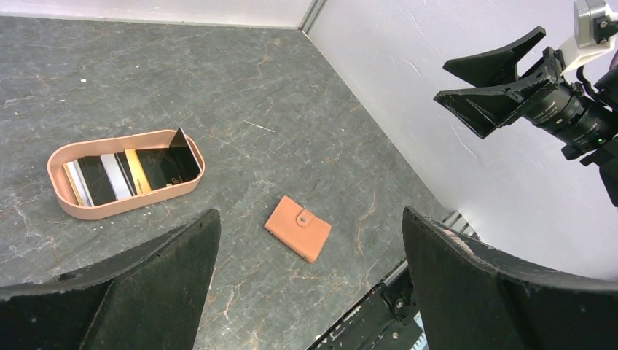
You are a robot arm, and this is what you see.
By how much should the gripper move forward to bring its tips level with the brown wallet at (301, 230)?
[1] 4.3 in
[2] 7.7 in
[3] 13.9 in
2
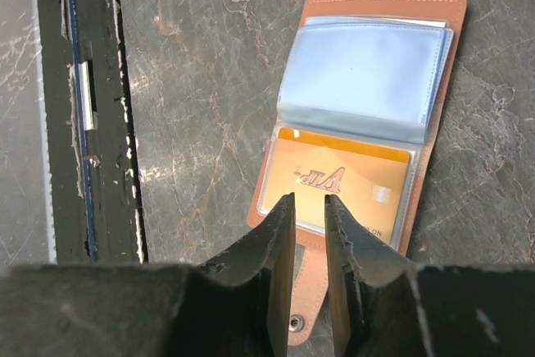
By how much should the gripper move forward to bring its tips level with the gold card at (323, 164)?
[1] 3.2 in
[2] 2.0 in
2
